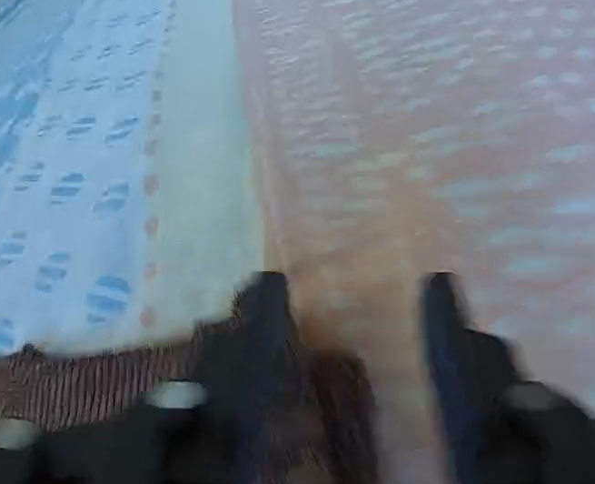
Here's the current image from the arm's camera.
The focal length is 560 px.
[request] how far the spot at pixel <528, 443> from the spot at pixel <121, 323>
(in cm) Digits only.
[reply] 21.9
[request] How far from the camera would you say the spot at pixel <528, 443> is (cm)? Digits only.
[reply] 7.5
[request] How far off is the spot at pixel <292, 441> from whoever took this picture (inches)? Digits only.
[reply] 6.5
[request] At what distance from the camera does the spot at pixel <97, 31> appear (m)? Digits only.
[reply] 0.574
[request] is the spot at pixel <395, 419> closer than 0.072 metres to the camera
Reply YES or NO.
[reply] NO
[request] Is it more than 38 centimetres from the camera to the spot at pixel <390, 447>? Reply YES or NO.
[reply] NO
